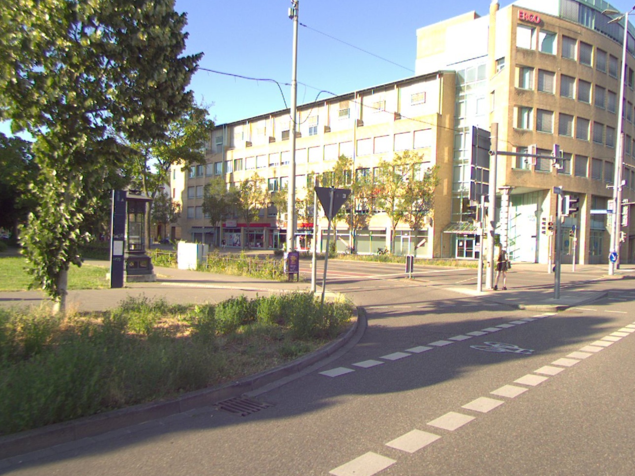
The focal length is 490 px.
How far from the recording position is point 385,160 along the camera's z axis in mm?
51744

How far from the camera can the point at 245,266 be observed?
2349cm

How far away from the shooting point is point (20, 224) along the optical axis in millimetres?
7308

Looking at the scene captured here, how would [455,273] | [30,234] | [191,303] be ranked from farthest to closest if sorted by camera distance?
[455,273] → [191,303] → [30,234]

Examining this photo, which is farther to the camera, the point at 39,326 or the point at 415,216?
the point at 415,216

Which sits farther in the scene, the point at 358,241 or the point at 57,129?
the point at 358,241

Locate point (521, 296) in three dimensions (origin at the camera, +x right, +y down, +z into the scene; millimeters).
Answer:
(6498, 1810, 16058)

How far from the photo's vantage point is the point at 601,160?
168ft

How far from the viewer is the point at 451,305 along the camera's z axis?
13842 mm

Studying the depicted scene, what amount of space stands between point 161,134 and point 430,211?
48110 mm

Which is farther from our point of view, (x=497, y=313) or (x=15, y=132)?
(x=497, y=313)

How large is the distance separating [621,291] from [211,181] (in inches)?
2508

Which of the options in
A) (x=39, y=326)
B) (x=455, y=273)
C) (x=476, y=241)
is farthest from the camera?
(x=476, y=241)

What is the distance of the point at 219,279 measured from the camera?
19.3 metres

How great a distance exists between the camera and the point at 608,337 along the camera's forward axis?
352 inches

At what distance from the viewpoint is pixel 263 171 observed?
2885 inches

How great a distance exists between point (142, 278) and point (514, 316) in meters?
11.7

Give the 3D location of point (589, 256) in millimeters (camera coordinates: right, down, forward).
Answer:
(26585, 1807, 49729)

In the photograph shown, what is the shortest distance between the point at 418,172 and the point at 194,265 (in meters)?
35.4

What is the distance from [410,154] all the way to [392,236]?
34.9ft

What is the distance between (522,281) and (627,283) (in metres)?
4.33

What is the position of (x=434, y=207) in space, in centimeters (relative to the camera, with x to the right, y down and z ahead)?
(1264, -320, 5405)

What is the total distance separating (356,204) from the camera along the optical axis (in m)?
61.5
